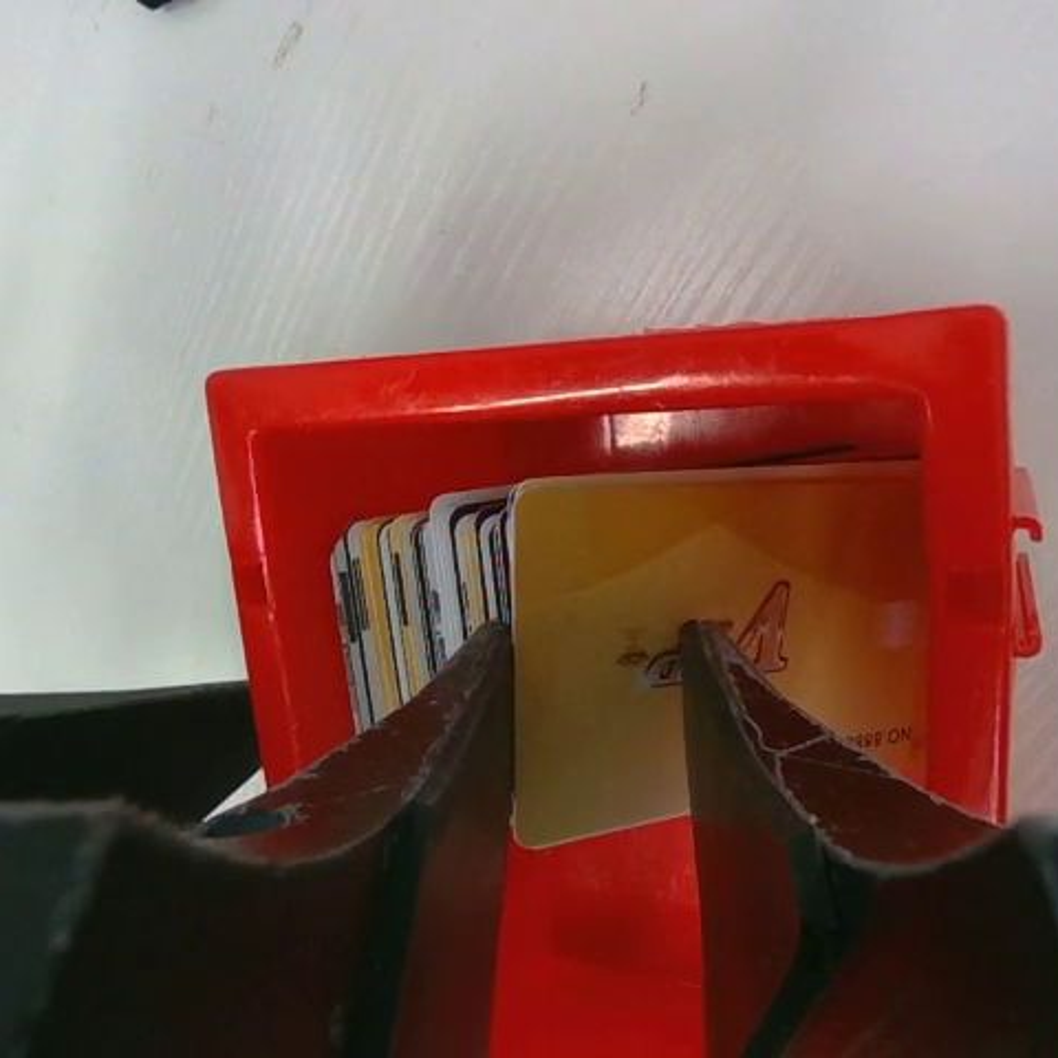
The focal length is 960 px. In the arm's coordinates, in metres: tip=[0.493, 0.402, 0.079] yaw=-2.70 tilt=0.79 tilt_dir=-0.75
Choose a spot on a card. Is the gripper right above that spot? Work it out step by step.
Card: pixel (772, 549)
Spot straight below the gripper: (597, 639)
Error right in the picture ≈ 0.027 m
Error up in the picture ≈ 0.016 m
Picture right, in the arm's axes = (cos(yaw), sin(yaw)) = (cos(-2.70), sin(-2.70)) = (-0.904, -0.427)
Picture up, in the arm's axes = (-sin(yaw), cos(yaw)) = (0.427, -0.904)
Move = error right × picture right + error up × picture up = 0.027 × (-0.904, -0.427) + 0.016 × (0.427, -0.904) = (-0.018, -0.026) m
New position = tip + move = (0.493, 0.402) + (-0.018, -0.026) = (0.475, 0.376) m
Length of the move = √((-0.018)² + (-0.026)²) = 0.032 m
Lined up (within 0.02 m)? 0.032 ≥ 0.02, so no
